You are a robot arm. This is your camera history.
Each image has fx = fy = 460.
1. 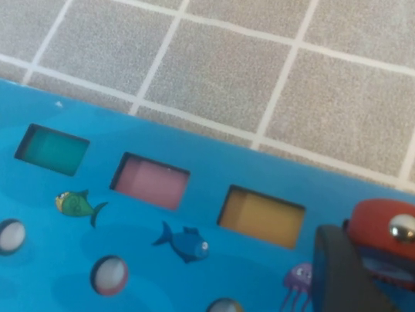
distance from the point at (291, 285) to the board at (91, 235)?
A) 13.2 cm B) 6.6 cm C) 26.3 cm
B
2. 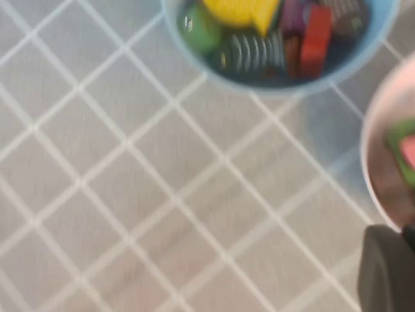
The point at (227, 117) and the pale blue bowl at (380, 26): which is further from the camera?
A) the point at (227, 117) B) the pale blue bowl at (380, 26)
A
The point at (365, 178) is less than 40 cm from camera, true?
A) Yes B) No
A
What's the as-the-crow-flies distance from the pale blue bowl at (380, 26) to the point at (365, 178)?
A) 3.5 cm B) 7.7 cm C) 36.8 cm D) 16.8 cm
B
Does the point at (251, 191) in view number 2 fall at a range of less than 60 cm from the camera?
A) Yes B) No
A
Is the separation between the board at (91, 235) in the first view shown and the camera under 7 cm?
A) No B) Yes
A
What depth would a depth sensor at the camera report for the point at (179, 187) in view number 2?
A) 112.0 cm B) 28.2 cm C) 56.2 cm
B
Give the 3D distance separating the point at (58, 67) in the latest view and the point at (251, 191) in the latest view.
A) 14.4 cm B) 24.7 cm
A
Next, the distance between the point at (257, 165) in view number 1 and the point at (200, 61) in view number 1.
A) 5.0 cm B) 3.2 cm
A
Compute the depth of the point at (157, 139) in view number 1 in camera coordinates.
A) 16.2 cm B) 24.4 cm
A
